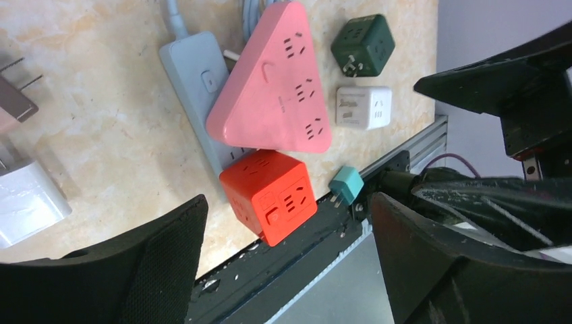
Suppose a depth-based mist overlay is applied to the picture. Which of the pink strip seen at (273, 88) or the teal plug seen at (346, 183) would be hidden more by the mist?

the teal plug

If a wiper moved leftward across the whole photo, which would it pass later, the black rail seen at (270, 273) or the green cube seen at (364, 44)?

the black rail

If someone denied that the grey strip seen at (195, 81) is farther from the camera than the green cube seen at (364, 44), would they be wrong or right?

right

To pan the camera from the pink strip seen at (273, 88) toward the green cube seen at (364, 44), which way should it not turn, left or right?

left

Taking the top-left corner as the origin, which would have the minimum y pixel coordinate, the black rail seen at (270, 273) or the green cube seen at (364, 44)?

the green cube

